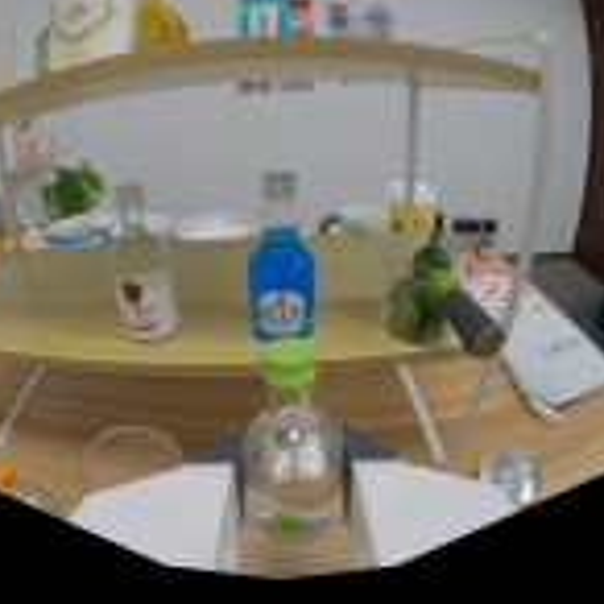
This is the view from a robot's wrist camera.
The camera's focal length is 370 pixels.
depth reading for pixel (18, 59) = 0.89 m
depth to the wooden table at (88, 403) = 0.36 m
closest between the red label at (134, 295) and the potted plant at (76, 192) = the red label
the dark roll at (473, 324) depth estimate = 0.16 m
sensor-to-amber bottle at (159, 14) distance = 0.20 m
